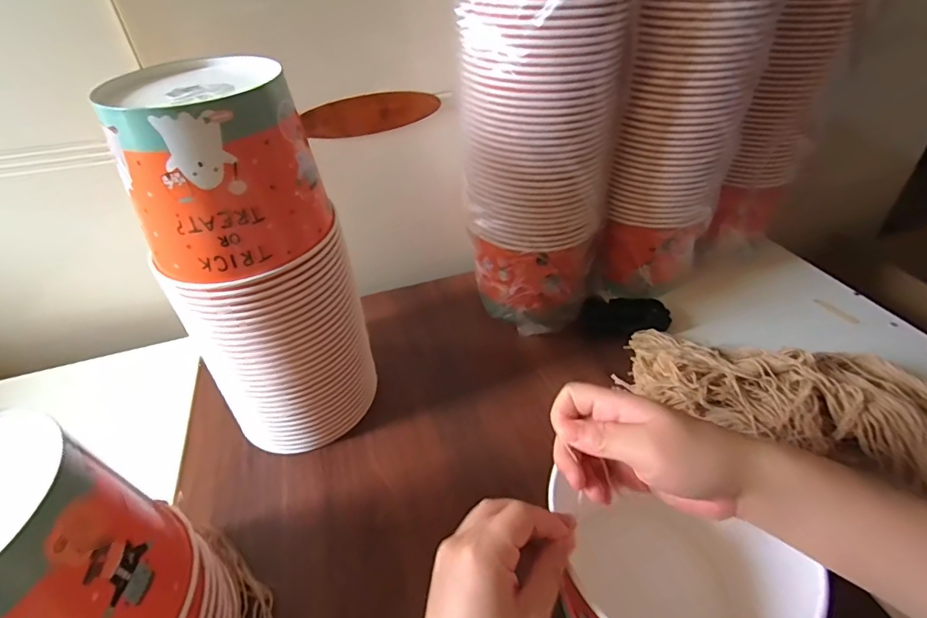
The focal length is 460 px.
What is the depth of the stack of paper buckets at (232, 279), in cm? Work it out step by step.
Opposite edges: (179, 61), (318, 448)
Actual span ≈ 39.1 cm
Span in pixels = √((318 − 179)² + (448 − 61)²) = 411 px
Depth = focal length × actual span ÷ span in pixels = 460 × 39.1 ÷ 411 = 43.8 cm
